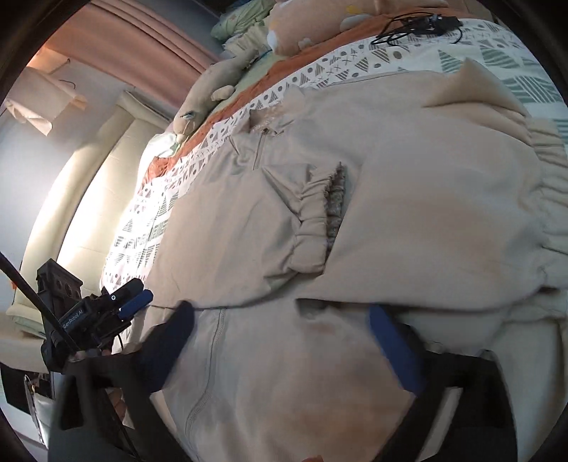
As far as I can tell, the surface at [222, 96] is 94.3 cm from the camera.
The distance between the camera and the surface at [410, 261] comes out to 14.8 cm.
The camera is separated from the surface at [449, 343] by 11.0 cm.
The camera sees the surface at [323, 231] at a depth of 22.5 cm.
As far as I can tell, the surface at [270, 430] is 15.3 cm from the camera.
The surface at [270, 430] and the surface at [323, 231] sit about 20.5 cm from each other.
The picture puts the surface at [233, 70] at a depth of 93.1 cm.
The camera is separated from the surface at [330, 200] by 24.0 cm.
